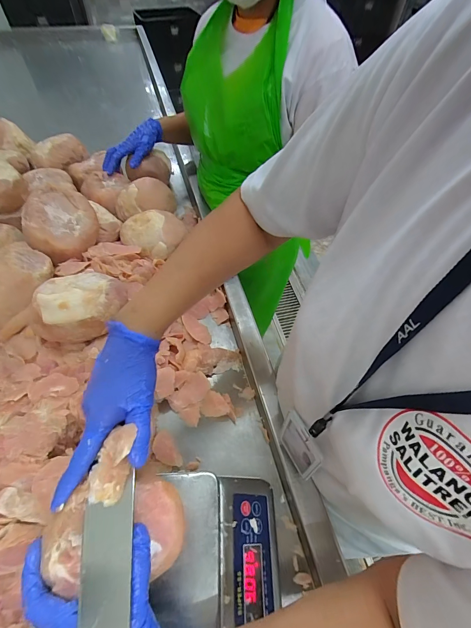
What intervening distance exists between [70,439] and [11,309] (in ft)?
0.776

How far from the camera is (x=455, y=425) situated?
0.179 meters

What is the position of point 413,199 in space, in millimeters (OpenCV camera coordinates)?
(116, -75, 199)

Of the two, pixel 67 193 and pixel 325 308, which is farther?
pixel 67 193

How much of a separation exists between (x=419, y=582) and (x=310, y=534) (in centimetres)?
17.6

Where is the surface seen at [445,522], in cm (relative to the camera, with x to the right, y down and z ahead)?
(14.0, 13.9, 20.2)

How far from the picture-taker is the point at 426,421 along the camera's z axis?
199 mm

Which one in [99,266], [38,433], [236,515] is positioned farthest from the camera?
[99,266]

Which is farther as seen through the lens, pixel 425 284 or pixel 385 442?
pixel 385 442

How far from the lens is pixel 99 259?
2.043ft

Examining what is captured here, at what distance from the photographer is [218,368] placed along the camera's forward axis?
0.566m

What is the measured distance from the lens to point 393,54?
0.205m

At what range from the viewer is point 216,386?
0.548m

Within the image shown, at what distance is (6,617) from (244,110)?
85.1cm

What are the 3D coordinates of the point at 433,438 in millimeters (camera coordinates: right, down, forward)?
(126, 79, 192)

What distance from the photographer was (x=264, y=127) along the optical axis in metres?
0.568

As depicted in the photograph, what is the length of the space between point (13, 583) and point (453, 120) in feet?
2.096

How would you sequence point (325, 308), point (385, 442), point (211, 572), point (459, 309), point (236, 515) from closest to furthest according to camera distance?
point (459, 309), point (385, 442), point (325, 308), point (211, 572), point (236, 515)

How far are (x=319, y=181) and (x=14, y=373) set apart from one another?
556 mm

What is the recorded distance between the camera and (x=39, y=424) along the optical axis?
446 mm

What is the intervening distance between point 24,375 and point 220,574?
0.408 metres

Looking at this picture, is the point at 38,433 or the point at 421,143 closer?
the point at 421,143

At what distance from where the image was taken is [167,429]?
0.505 m
